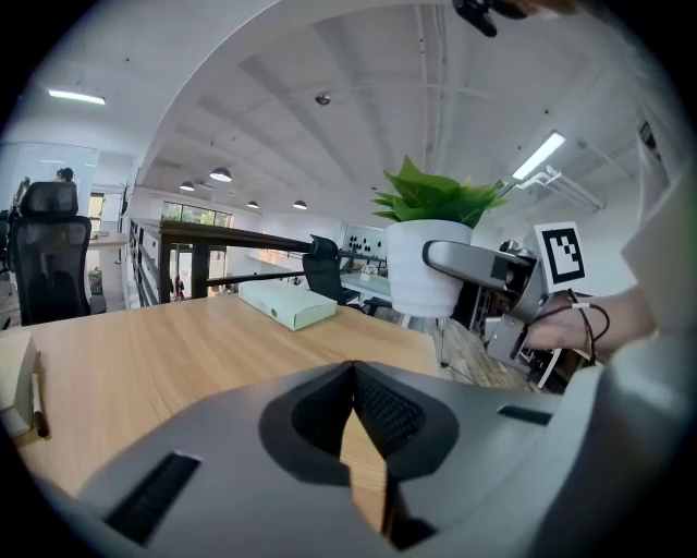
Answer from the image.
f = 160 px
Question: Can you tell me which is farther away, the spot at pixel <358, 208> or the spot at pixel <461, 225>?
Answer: the spot at pixel <358, 208>

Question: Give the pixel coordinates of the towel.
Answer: I don't see any towel in this image.

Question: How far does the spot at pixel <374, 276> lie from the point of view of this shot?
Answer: 207cm

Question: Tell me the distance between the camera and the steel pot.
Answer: I don't see any steel pot in this image.

